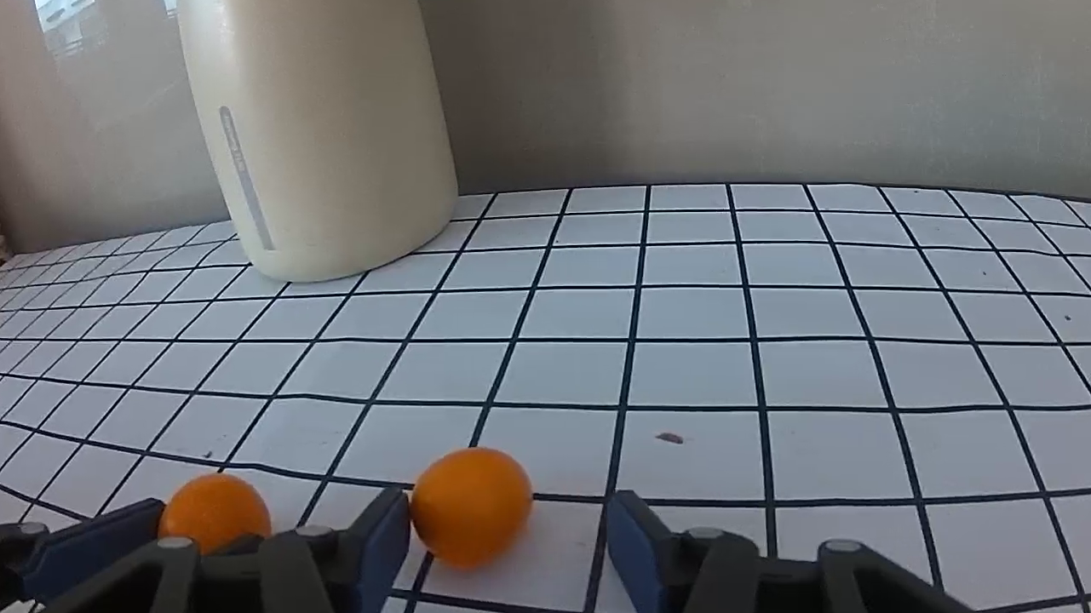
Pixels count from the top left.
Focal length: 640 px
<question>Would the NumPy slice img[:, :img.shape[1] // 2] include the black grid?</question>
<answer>no</answer>
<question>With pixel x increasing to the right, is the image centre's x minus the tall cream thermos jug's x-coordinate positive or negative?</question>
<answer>positive</answer>
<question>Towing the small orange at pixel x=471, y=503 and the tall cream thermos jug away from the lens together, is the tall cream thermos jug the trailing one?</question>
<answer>no</answer>
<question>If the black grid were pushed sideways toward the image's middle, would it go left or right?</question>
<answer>left</answer>
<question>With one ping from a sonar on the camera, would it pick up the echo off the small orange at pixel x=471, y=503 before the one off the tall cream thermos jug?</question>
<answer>yes</answer>
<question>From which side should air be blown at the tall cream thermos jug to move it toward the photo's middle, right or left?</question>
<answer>left</answer>
